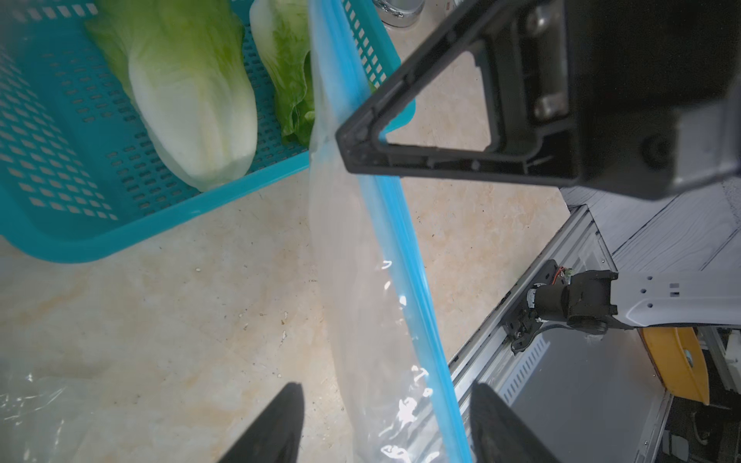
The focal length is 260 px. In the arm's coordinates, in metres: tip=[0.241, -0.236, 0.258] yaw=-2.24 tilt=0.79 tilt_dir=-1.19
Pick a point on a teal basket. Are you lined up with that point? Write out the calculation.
Teal basket: at (91, 193)
Going straight down, the gripper lands at: (289, 329)
Offset right in the picture ≈ -0.176 m
Offset up in the picture ≈ 0.118 m
Picture right, in the arm's axes = (cos(yaw), sin(yaw)) = (cos(-2.24), sin(-2.24)) = (-0.620, -0.784)
Picture up, in the arm's axes = (-sin(yaw), cos(yaw)) = (0.784, -0.620)
Move = offset right * picture right + offset up * picture up = -0.176 * (-0.620, -0.784) + 0.118 * (0.784, -0.620) = (0.202, 0.065) m
New position = tip + move = (0.241, -0.236) + (0.202, 0.065) = (0.443, -0.171) m
Distance to move = sqrt(0.202^2 + 0.065^2) = 0.212 m
Lined up (within 0.02 m)? 0.212 >= 0.02, so no
